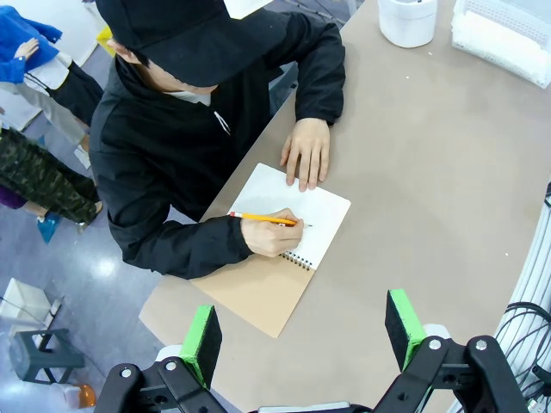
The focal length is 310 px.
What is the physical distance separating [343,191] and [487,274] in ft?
1.015

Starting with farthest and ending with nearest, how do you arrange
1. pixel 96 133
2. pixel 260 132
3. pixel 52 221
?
1. pixel 52 221
2. pixel 260 132
3. pixel 96 133

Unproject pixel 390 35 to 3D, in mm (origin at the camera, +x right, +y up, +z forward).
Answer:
(278, 424, 635)

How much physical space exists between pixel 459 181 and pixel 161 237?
0.569 meters

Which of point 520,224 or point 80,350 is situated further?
point 80,350

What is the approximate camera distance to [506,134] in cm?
50.4

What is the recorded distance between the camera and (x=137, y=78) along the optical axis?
45.5 centimetres

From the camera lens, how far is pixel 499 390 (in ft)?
0.199

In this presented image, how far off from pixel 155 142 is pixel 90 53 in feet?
10.363

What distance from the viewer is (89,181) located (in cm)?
181.2

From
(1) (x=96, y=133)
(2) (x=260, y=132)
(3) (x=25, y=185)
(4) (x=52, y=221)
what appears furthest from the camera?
(4) (x=52, y=221)

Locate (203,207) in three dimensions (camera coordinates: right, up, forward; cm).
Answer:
(-17.4, 0.8, 74.3)

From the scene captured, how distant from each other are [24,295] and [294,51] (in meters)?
2.180

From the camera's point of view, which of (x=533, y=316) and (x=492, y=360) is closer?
(x=492, y=360)

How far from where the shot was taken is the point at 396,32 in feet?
1.991

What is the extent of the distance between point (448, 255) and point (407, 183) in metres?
0.151

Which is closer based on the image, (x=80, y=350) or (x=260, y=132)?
(x=260, y=132)

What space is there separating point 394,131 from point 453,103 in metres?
0.156

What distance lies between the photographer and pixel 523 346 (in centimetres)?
48.0

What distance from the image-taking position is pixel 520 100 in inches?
20.22

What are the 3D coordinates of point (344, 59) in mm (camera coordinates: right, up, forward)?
(154, 335, 623)

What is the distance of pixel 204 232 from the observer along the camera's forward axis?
1.744 ft

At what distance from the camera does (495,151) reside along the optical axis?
0.502m
